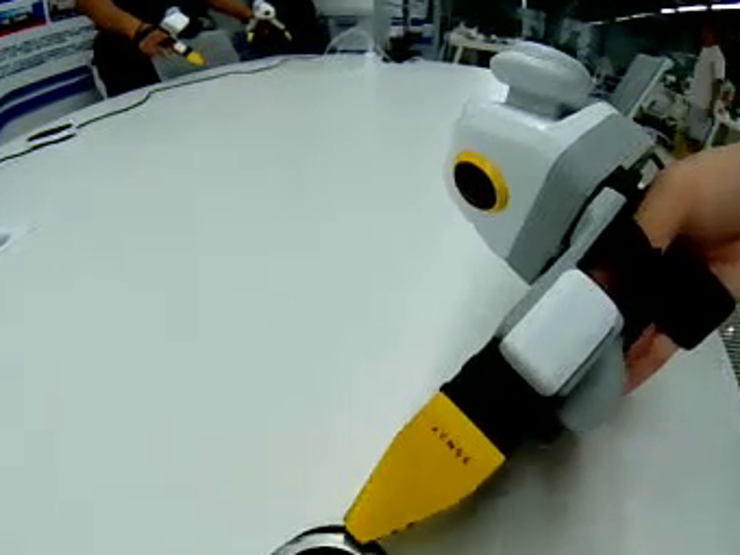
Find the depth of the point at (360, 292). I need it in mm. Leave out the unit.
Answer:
263
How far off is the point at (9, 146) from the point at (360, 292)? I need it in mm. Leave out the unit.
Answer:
898
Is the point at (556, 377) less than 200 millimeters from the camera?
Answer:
Yes
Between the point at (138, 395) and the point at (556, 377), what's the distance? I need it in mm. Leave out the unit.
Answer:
176
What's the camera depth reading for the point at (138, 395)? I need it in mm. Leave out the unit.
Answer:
189
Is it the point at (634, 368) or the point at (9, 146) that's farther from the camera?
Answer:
point at (9, 146)
